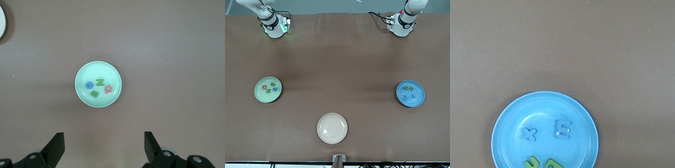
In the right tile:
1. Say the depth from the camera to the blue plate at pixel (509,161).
580 mm
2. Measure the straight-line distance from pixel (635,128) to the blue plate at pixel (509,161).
255 mm
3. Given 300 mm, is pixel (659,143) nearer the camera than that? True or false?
False
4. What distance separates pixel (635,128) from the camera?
615 mm
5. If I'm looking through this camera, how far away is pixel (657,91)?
622 mm
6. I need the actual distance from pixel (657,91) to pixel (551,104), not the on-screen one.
213 mm
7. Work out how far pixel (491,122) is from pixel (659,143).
333 mm
